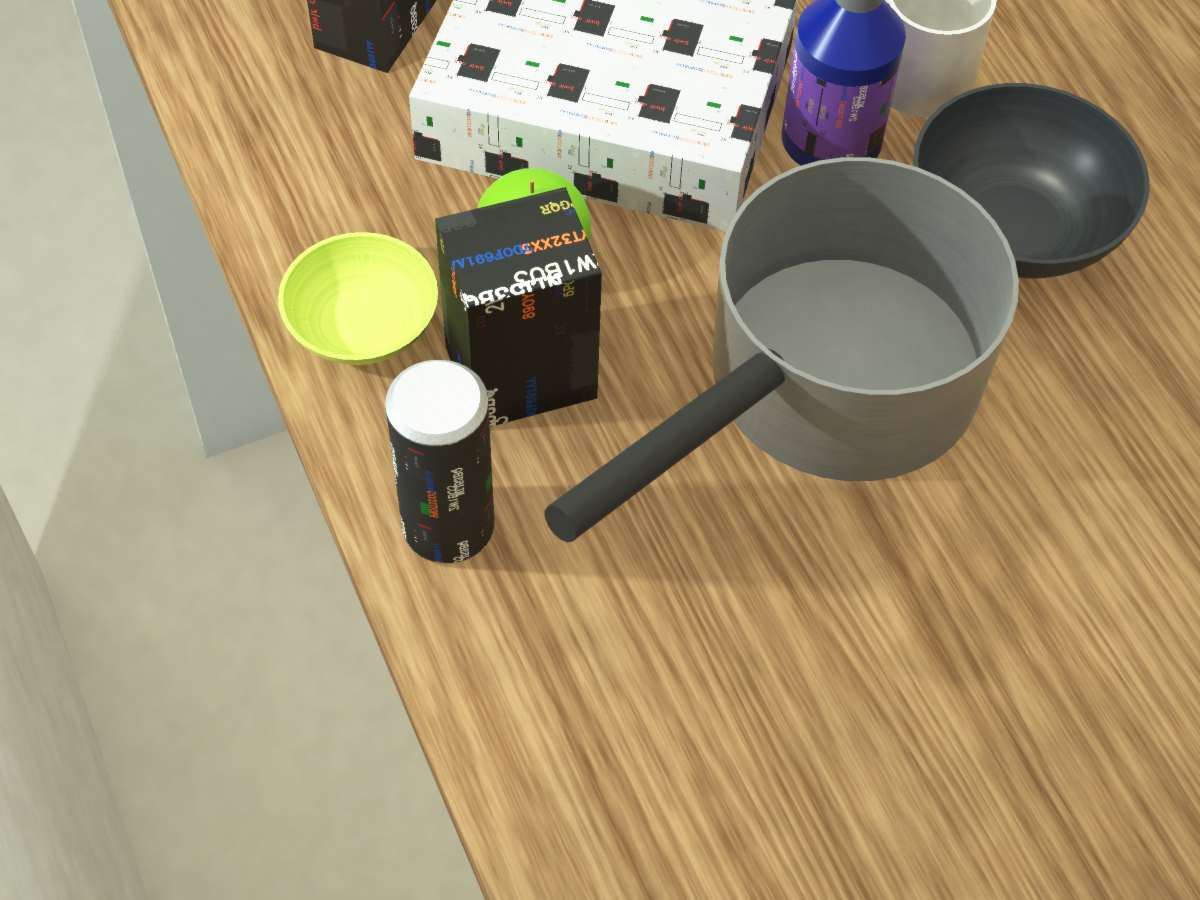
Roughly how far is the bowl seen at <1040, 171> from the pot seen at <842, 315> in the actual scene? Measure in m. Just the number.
0.18
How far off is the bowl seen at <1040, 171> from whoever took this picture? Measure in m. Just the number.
1.23
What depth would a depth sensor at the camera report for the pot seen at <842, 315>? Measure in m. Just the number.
1.17
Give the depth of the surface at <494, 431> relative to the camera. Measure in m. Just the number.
1.12
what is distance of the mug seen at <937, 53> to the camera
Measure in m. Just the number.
1.21
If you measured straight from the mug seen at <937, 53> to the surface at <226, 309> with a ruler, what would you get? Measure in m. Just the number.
0.97
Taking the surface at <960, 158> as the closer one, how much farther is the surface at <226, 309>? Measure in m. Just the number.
0.74
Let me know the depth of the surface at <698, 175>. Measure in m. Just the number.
1.16
